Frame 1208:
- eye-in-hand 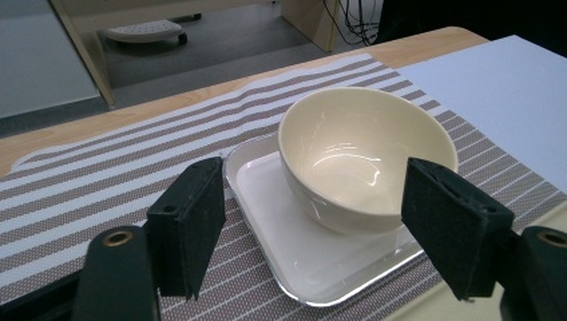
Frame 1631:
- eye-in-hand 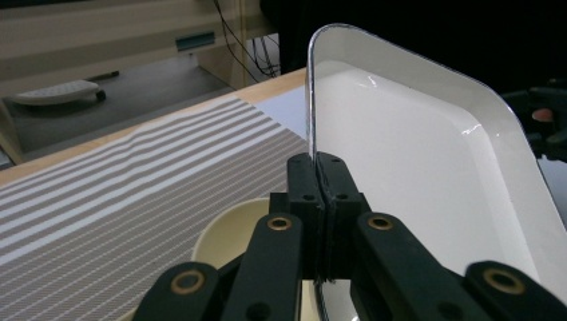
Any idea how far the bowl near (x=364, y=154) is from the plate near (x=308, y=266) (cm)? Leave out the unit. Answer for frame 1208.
11.2
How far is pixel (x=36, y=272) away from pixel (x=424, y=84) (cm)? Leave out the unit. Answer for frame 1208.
42.4
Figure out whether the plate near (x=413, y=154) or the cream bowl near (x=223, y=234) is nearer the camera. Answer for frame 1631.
plate
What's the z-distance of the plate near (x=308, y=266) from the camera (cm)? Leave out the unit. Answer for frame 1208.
20.5
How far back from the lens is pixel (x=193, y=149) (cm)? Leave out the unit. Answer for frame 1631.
42.5
